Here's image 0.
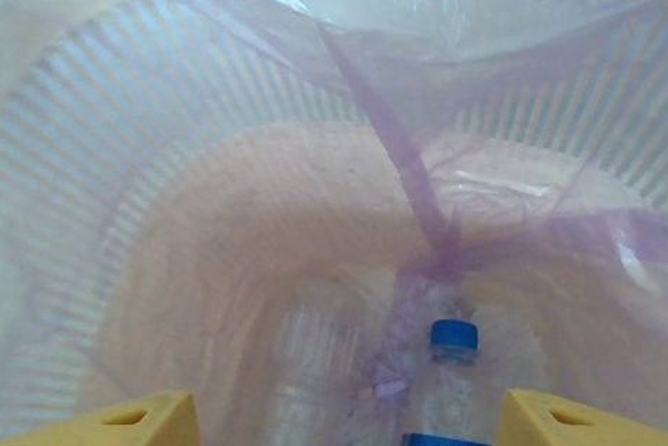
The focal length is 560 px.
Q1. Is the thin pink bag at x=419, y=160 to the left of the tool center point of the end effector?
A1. No

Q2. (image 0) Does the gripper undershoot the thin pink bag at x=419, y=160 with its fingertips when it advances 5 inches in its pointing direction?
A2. Yes

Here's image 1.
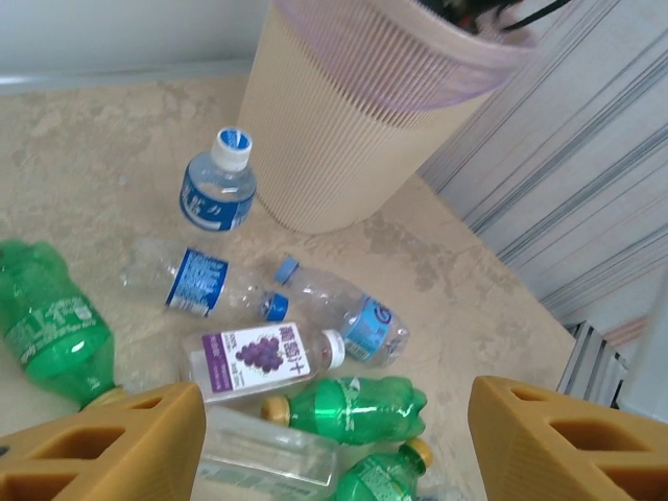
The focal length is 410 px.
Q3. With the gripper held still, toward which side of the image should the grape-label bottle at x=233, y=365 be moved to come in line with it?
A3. right

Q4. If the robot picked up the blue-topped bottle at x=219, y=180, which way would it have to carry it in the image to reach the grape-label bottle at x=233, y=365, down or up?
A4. down

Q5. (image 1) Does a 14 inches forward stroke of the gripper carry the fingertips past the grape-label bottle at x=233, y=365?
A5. Yes

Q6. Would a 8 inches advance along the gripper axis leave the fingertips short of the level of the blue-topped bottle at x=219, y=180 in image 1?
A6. Yes

